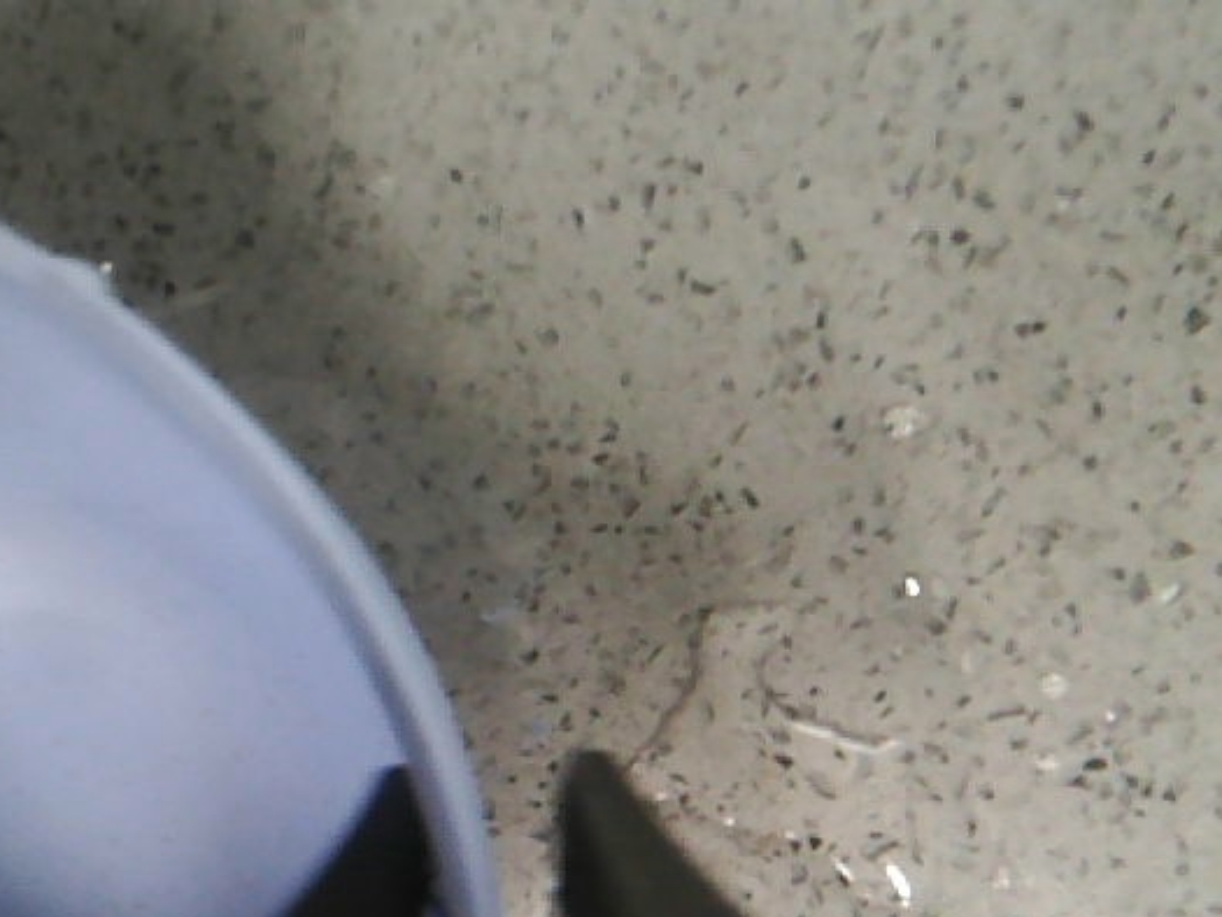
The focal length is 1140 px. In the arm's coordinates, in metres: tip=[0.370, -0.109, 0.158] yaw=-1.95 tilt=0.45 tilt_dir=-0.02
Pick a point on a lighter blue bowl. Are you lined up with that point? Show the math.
Lighter blue bowl: at (29, 699)
Going straight down, the gripper lands at: (511, 844)
Gap right in the image ≈ -0.071 m
Gap up in the image ≈ 0.014 m
Image right, in the arm's axes = (cos(yaw), sin(yaw)) = (cos(-1.95), sin(-1.95)) = (-0.370, -0.929)
Image up, in the arm's axes = (-sin(yaw), cos(yaw)) = (0.929, -0.370)
Move = gap right * image right + gap up * image up = -0.071 * (-0.370, -0.929) + 0.014 * (0.929, -0.370) = (0.039, 0.061) m
New position = tip + move = (0.370, -0.109) + (0.039, 0.061) = (0.409, -0.048) m
Length of the move = sqrt(0.039^2 + 0.061^2) = 0.072 m
Lined up (within 0.02 m)? 0.072 >= 0.02, so no
